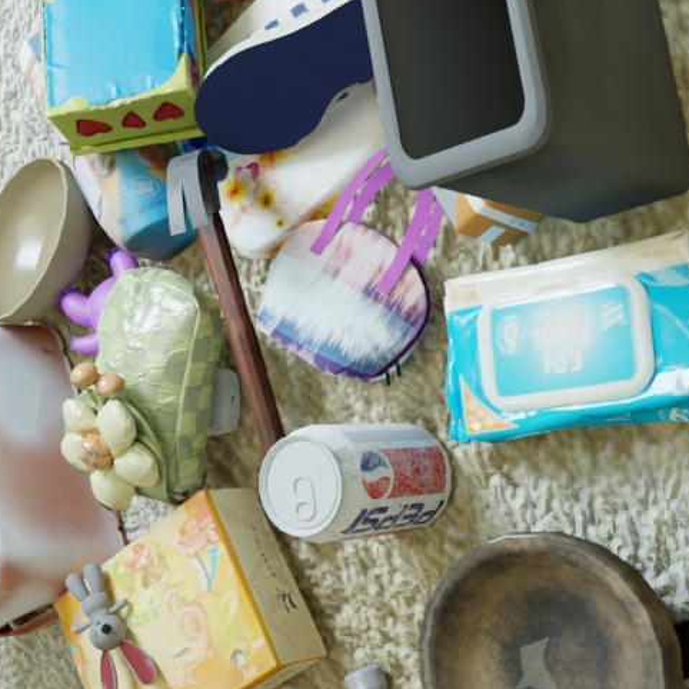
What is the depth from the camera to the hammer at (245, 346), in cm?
97.8
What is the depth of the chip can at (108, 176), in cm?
110.8
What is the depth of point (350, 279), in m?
0.917
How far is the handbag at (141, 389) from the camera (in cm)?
100.5
